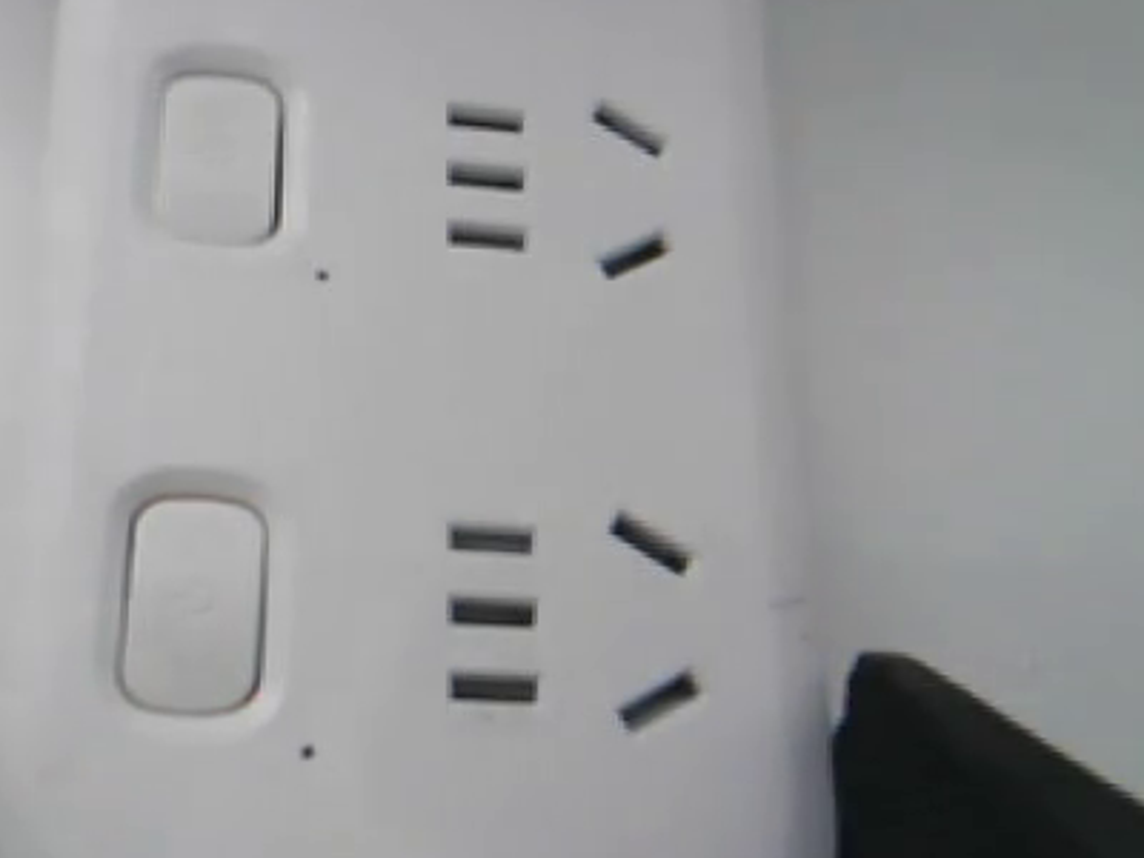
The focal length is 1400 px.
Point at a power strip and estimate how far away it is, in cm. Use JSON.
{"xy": [410, 722], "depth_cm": 11.5}
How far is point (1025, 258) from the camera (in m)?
0.175
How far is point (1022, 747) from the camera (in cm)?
9.9
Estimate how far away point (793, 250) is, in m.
0.170
